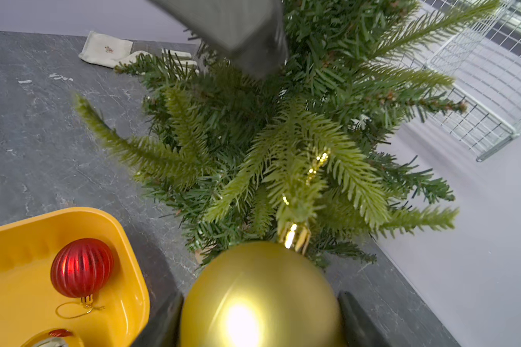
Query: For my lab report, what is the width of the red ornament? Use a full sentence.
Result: The estimated width of the red ornament is 56 millimetres.
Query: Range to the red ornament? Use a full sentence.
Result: From the lens, the red ornament is about 264 millimetres away.
